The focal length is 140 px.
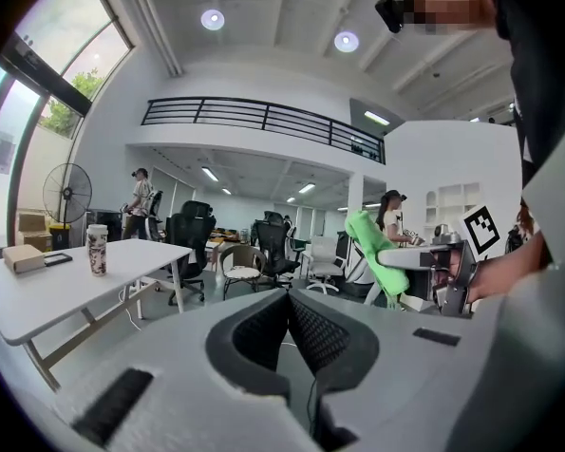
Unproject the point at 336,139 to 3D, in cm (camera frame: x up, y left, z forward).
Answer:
(209.2, -130.2, 298.1)

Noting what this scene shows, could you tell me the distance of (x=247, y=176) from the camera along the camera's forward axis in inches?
186.81

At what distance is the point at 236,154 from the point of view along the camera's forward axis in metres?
3.23

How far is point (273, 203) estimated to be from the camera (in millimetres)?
7136

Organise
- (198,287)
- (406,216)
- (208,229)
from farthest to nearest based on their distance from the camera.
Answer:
(406,216) → (198,287) → (208,229)

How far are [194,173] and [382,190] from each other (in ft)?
22.93

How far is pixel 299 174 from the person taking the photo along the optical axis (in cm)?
414.9

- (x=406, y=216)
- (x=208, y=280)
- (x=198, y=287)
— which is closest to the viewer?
(x=198, y=287)

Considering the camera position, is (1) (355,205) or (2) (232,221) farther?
(2) (232,221)

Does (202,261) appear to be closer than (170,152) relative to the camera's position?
Yes

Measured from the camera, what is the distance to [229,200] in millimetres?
6858

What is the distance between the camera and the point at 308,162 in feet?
9.22

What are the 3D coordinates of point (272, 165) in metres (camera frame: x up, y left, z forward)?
(1.630, 0.287, 3.672)

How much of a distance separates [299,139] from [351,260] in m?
2.55

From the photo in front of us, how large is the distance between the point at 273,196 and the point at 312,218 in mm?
2133

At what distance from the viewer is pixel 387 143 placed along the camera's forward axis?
9.509ft

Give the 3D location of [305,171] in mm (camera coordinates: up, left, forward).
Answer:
(1562, -649, 3889)

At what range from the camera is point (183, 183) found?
5368mm

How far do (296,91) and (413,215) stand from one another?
3.96m

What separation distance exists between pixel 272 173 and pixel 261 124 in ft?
5.36

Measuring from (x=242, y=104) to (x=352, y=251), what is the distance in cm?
385.7

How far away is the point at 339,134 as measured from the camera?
297.3 centimetres

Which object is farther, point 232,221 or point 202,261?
point 232,221
